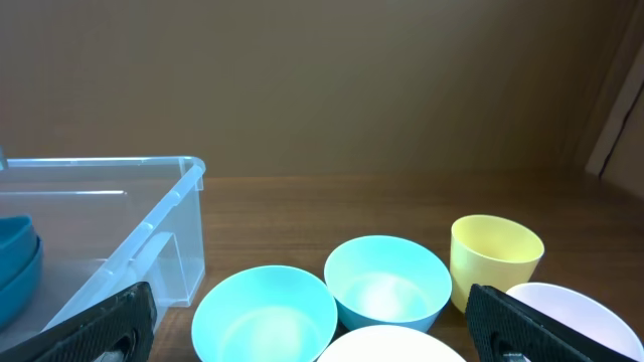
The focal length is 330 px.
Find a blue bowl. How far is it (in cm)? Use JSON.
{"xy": [265, 320], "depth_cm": 31.7}
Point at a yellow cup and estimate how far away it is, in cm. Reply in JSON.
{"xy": [497, 246], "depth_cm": 33.7}
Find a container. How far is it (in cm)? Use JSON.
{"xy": [113, 209], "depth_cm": 35.7}
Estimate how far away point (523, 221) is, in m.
0.480
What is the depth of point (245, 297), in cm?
31.5
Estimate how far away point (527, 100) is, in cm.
60.3
